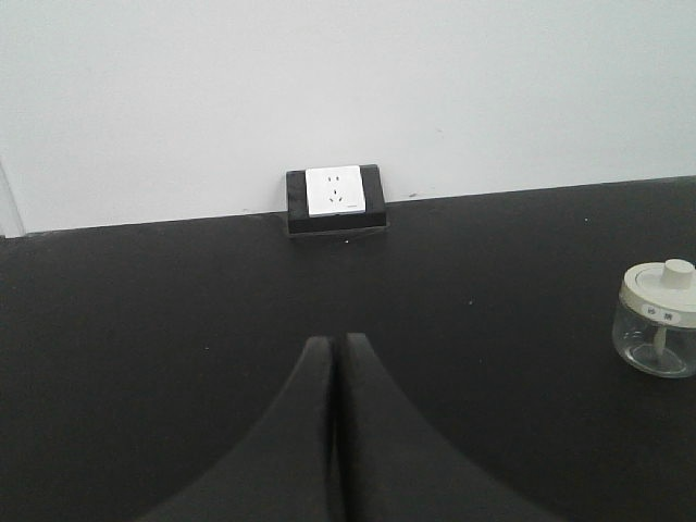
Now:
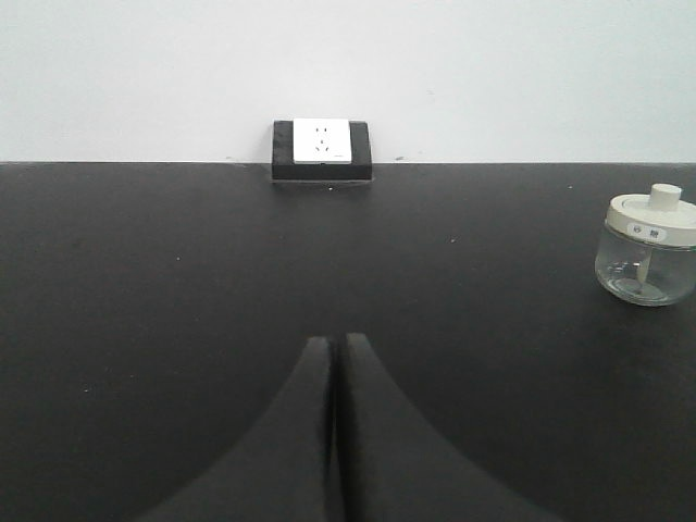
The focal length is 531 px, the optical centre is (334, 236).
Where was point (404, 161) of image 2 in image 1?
[417, 197]
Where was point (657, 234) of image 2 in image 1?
[671, 317]
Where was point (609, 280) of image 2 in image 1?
[626, 347]
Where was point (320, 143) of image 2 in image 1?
[333, 193]
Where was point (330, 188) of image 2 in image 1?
[346, 241]
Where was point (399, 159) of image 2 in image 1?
[413, 196]
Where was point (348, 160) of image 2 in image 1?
[361, 209]
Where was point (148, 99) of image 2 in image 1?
[163, 162]
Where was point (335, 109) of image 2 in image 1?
[346, 155]
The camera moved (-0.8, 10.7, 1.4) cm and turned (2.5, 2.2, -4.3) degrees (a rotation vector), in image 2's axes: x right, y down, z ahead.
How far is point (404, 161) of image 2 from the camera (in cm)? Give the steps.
Match in image 1: (417, 197)
Lens distortion: small
Without the rotation = (417, 197) rotated by (-2.5, -2.2, 4.3) degrees = (398, 226)
Shift in y = 226 - 161 = 65 px
Pixels from centre = 226 - 236 = -10 px
Depth = (focal length * move down - pixels from centre * move ahead) / shift = (531 * 10.7 - (-10) * 1.4) / 65 = (5681.7 - (-14)) / 65 = 5695.7 / 65 = 87.6 cm
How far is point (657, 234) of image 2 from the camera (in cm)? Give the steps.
Match in image 1: (671, 317)
Lens distortion: small
Without the rotation = (671, 317) rotated by (-2.5, -2.2, 4.3) degrees = (638, 363)
Shift in y = 363 - 234 = 129 px
Pixels from centre = 363 - 236 = 127 px
Depth = (focal length * move down - pixels from centre * move ahead) / shift = (531 * 10.7 - 127 * 1.4) / 129 = (5681.7 - 177.8) / 129 = 5503.9 / 129 = 42.7 cm
